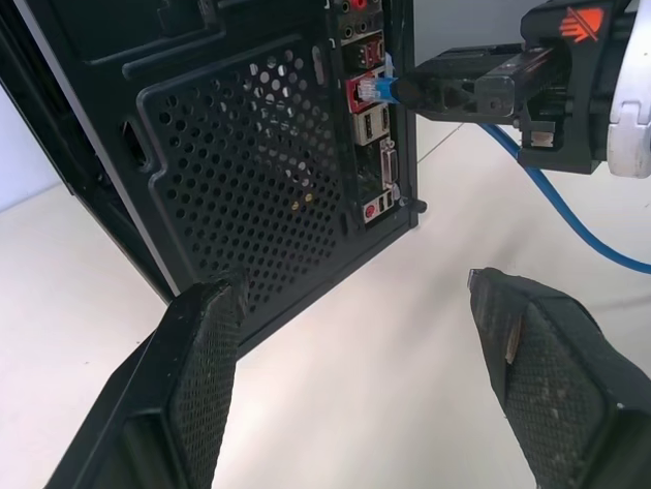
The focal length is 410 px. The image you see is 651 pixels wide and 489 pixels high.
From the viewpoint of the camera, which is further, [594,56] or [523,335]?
[594,56]

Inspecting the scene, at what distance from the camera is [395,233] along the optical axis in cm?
32.1

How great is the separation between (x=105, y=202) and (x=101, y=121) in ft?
0.991

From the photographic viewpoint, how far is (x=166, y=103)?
17.1 cm

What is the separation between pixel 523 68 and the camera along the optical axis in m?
0.129

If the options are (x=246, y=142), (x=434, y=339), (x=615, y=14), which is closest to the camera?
(x=615, y=14)

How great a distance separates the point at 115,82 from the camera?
0.156 metres

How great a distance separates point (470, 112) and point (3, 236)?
1.523 feet

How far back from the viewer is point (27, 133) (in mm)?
427

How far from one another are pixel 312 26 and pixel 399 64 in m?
0.073

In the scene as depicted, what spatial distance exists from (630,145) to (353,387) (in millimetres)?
173

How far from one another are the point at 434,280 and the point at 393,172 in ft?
0.270

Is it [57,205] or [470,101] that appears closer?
[470,101]

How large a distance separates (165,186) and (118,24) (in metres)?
0.065

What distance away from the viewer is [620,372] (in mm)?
59

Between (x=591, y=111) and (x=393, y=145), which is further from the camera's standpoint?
(x=393, y=145)

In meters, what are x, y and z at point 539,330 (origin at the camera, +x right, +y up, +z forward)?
(0.037, -0.015, 0.070)

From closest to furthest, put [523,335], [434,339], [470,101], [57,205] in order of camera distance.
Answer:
[523,335] < [470,101] < [434,339] < [57,205]

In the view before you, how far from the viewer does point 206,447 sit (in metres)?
0.071

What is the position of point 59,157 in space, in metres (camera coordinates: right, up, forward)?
(-0.281, 0.092, 0.425)

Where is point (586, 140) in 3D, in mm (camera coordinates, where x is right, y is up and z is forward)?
(94, 38, 145)

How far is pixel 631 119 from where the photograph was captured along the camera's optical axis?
12.7cm

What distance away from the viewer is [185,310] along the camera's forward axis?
0.252 feet
